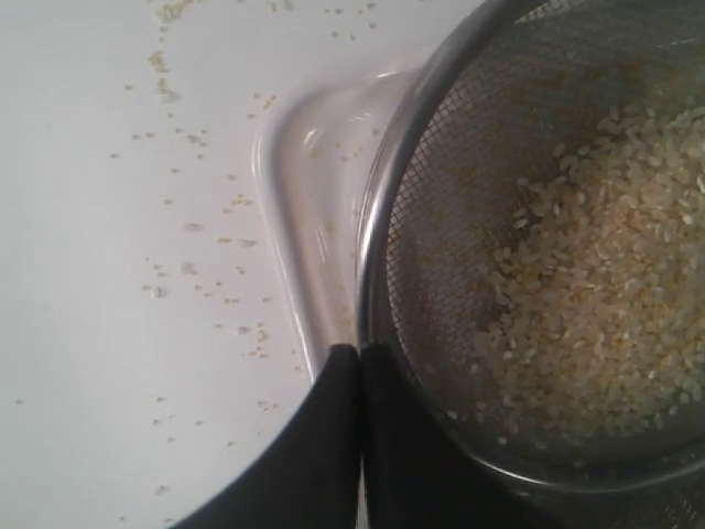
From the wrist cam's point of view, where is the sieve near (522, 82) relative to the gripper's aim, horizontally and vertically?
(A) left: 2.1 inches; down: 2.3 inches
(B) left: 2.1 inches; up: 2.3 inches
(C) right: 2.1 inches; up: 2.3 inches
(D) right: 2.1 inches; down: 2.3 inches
C
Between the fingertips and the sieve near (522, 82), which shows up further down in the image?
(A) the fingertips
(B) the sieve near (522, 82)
A
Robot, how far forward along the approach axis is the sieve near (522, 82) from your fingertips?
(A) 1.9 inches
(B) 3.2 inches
B
